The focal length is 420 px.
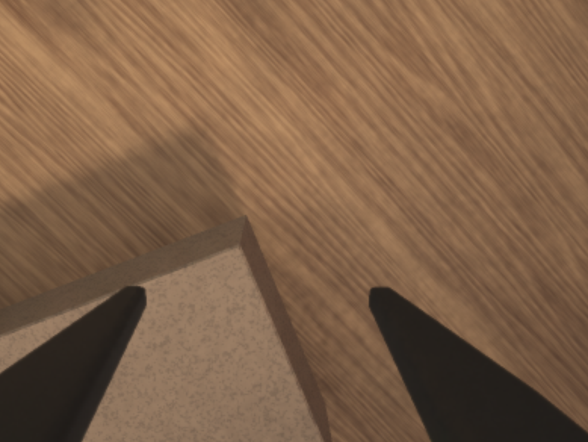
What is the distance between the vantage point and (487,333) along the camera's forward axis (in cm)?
19.9

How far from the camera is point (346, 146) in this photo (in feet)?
0.566

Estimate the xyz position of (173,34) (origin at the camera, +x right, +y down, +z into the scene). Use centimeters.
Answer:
(-4.8, -7.4, 15.6)

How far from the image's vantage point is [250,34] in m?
0.158

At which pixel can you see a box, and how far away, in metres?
(165,407), 0.154 metres

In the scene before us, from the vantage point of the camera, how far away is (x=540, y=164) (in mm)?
179

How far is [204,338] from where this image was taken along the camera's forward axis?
0.148 metres

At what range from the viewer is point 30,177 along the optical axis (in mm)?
168

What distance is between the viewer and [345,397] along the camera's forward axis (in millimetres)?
204

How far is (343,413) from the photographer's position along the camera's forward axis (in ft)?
0.677

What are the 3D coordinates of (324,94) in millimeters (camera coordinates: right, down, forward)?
(11, -51, 166)

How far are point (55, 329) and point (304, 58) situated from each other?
135 mm
